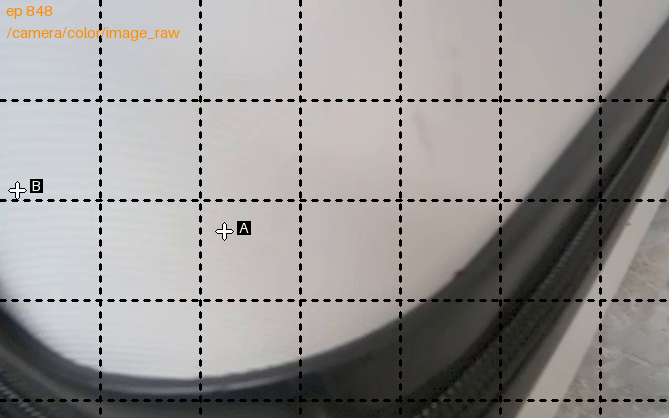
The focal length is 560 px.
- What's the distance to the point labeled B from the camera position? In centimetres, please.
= 6.9
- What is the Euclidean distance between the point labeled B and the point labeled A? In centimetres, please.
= 2.4
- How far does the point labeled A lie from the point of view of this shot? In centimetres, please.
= 6.6
